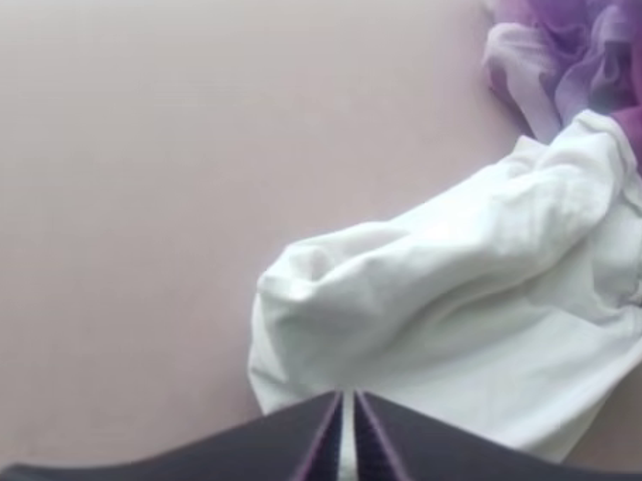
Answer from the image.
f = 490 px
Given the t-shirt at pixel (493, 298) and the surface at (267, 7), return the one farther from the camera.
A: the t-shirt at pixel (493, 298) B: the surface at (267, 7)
B: the surface at (267, 7)
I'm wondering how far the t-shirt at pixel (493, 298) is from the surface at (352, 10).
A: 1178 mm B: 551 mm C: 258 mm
C: 258 mm
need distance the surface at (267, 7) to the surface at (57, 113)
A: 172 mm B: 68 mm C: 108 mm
A: 172 mm
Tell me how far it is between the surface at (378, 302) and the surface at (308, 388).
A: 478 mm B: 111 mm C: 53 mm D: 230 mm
C: 53 mm
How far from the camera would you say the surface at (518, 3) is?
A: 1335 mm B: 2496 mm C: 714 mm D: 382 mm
D: 382 mm
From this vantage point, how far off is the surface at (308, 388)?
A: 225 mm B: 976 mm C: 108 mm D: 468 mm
A: 225 mm
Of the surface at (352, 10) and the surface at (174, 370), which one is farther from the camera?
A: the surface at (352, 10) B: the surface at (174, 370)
A: the surface at (352, 10)
